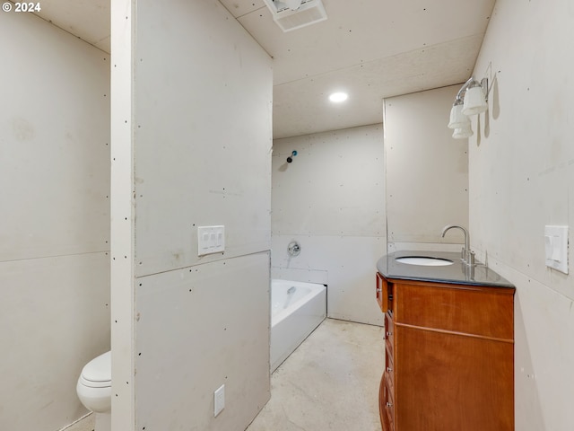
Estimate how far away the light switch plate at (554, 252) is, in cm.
74.3
